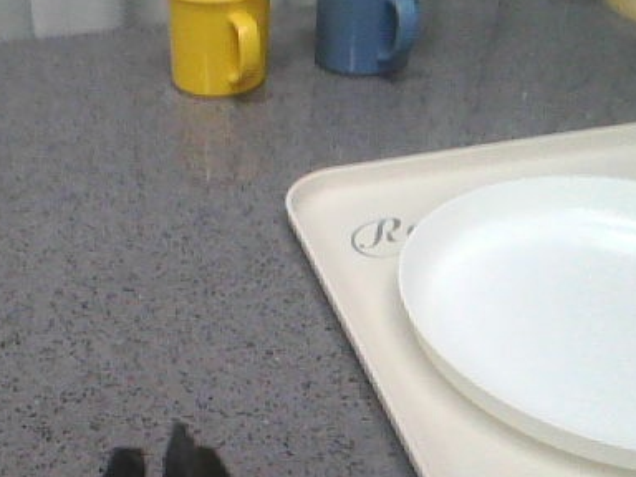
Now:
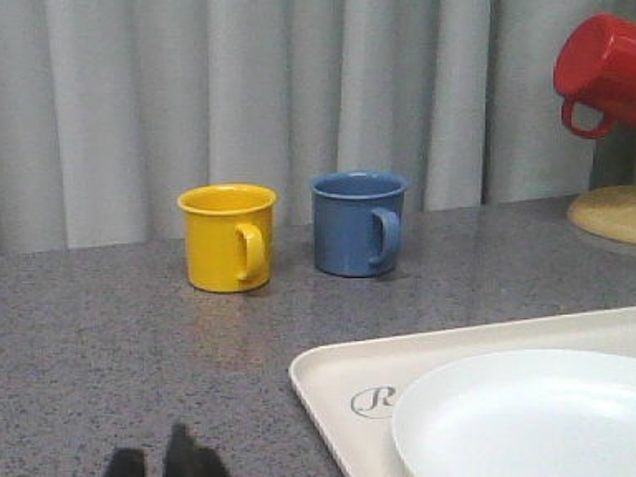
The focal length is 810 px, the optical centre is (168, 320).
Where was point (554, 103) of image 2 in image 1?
out of view
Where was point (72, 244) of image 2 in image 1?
[38, 30]
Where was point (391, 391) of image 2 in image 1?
[397, 223]
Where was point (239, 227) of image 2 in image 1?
[231, 18]
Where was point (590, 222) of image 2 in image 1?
[627, 5]
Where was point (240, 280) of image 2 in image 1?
[232, 83]
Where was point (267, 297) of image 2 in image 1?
[261, 102]
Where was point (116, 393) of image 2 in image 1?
[94, 224]
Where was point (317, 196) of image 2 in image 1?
out of view
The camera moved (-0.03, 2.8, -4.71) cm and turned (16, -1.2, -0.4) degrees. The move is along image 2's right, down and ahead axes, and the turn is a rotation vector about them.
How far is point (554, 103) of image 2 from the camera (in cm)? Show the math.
Match in image 1: out of view, so can't triangulate
Depth by eye ≈ 76.7 cm
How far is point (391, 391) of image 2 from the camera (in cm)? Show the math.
Match in image 1: (397, 223)
Lens distortion: small
With the camera's turn undone = (397, 223) rotated by (-16, 1.2, 0.4) degrees = (417, 453)
Parallax in y = 453 − 391 = 62 px
Pixels from centre = 453 − 320 = 133 px
Depth = (focal length × move down − pixels from centre × move ahead) ÷ parallax = (810 × 2.8 − 133 × (-4.71)) ÷ 62 = (2268 − (-626.43)) ÷ 62 = 2894.43 ÷ 62 = 46.7 cm
